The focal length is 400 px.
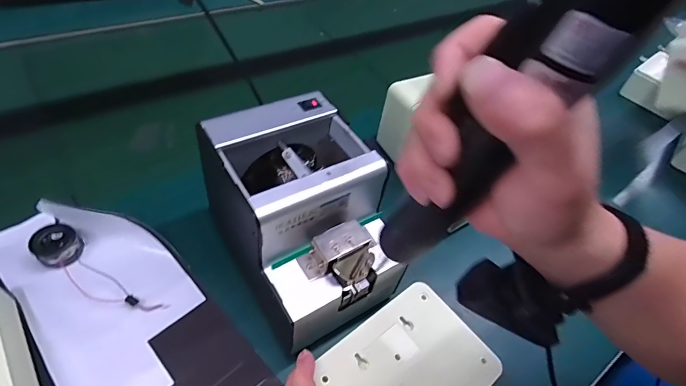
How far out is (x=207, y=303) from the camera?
1.282ft

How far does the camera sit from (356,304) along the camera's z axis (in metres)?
0.367

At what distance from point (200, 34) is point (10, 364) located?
1.943 feet

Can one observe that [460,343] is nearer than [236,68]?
Yes

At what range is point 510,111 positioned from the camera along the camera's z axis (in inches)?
5.37

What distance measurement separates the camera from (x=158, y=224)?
0.437m

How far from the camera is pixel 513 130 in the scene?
5.51 inches

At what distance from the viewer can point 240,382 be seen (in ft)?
1.143

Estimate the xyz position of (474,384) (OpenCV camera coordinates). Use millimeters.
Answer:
(107, 156, 325)

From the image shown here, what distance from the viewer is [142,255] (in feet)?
1.331

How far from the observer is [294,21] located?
2.530 ft

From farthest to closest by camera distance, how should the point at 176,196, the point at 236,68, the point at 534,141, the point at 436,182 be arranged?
the point at 236,68
the point at 176,196
the point at 436,182
the point at 534,141

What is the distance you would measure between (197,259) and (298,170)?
0.161m

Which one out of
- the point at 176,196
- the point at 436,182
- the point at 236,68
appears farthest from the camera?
the point at 236,68

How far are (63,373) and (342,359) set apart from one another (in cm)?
22.8

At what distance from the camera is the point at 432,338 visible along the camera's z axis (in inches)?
13.56

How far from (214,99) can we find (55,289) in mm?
356

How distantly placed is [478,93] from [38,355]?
40.1 centimetres

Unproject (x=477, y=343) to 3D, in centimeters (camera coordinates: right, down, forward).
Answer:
(11.6, 13.0, 34.4)

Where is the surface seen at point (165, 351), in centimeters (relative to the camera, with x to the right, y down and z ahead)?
(-15.8, 14.1, 35.6)

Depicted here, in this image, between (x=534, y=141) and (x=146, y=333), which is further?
(x=146, y=333)

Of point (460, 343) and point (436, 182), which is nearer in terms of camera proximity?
point (436, 182)

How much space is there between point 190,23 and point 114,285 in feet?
1.675
